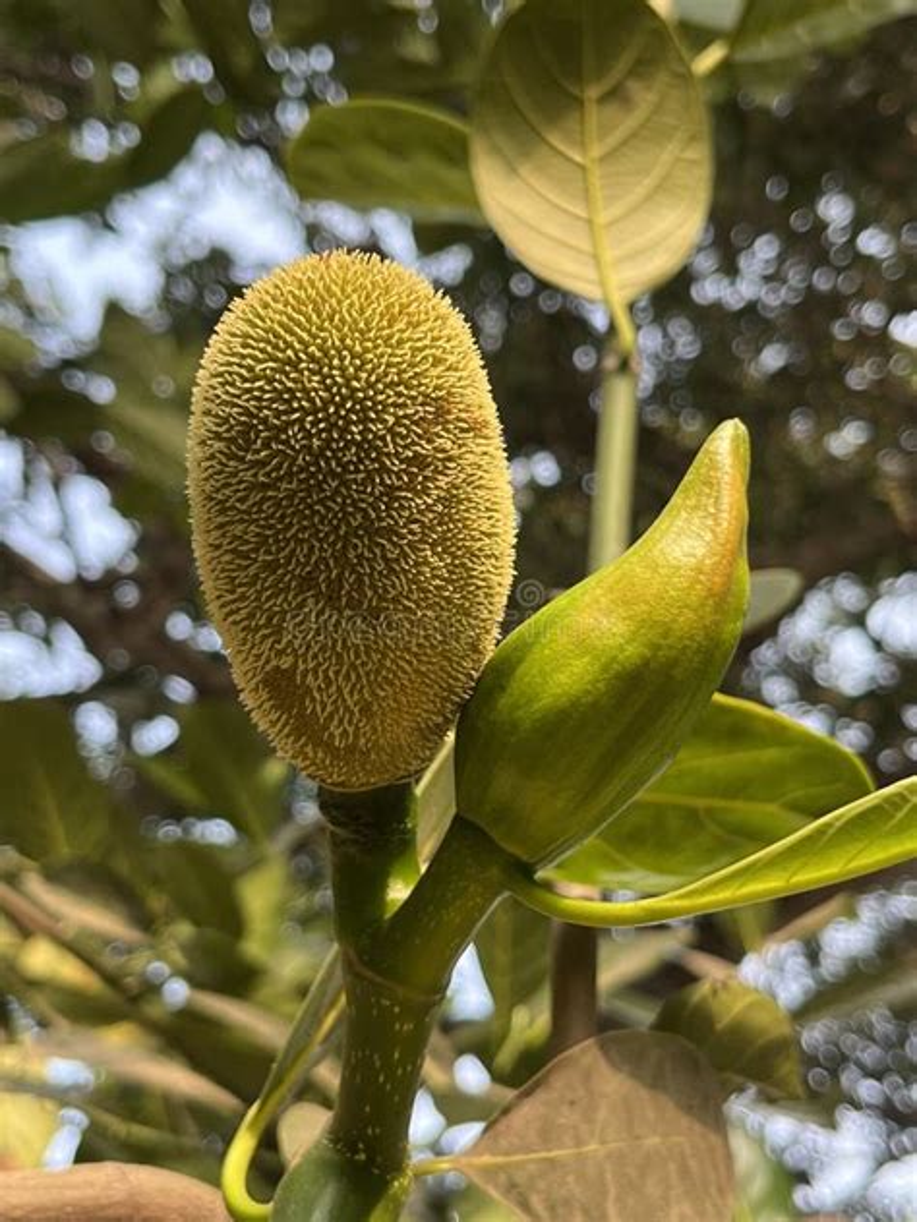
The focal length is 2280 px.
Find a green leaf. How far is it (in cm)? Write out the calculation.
Position in the image: (720, 801)
Opposite edges: (550, 874), (836, 743)
Apparent span = sqrt((836 - 550)**2 + (874 - 743)**2) = 315 px
Real span ~ 4.4 cm
Depth = focal length * real span / apparent span = 2280 * 4.4 / 315 = 31.8 cm
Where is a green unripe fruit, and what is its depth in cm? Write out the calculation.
Position in the image: (351, 511)
Opposite edges: (335, 256), (366, 785)
Apparent span = sqrt((366 - 335)**2 + (785 - 256)**2) = 530 px
Real span ~ 6.3 cm
Depth = focal length * real span / apparent span = 2280 * 6.3 / 530 = 27.1 cm
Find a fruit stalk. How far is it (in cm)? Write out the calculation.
Position in the image: (389, 1016)
Opposite edges: (335, 1221), (455, 822)
Apparent span = sqrt((455 - 335)**2 + (1221 - 822)**2) = 417 px
Real span ~ 5.1 cm
Depth = focal length * real span / apparent span = 2280 * 5.1 / 417 = 27.9 cm
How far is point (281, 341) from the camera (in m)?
0.273
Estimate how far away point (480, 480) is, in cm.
27.7
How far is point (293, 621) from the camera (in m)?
0.271
